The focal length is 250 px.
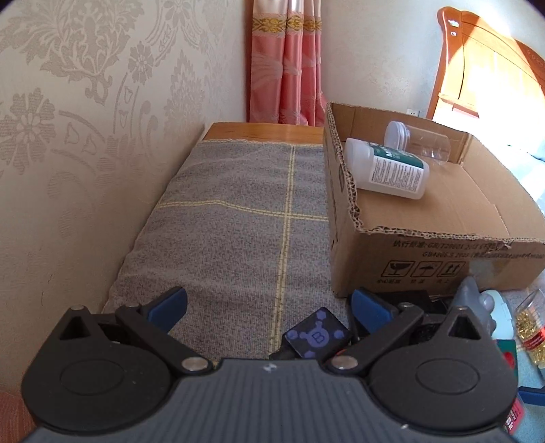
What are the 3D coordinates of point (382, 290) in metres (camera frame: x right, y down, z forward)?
(0.086, 0.047, 0.176)

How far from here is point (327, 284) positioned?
0.649 feet

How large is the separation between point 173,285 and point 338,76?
1340mm

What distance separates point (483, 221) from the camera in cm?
22.8

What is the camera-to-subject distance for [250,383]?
0.051m

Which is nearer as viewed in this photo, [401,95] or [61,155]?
[61,155]

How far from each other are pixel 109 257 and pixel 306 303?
17.0 centimetres

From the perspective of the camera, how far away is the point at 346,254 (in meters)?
0.154

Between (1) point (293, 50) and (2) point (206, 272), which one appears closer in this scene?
(2) point (206, 272)

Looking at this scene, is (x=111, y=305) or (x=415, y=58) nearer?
(x=111, y=305)

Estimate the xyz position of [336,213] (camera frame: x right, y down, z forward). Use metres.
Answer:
(0.053, -0.012, 0.195)

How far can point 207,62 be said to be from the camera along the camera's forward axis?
36.6cm

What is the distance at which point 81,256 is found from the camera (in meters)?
0.152

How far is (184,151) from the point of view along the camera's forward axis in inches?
13.48

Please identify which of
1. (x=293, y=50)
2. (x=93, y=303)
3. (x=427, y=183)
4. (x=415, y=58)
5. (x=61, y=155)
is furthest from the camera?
(x=415, y=58)

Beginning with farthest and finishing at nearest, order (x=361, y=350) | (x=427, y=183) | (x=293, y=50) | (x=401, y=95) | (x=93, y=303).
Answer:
(x=401, y=95) > (x=293, y=50) > (x=427, y=183) > (x=93, y=303) > (x=361, y=350)

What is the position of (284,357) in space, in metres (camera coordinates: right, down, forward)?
(0.009, 0.077, 0.138)

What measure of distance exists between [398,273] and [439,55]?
149.7cm

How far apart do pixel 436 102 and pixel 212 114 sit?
3.927 feet

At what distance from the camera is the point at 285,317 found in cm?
17.9

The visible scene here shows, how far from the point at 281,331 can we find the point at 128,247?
163 millimetres

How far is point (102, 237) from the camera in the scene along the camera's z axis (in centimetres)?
17.8

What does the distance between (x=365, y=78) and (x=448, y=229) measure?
1.251m
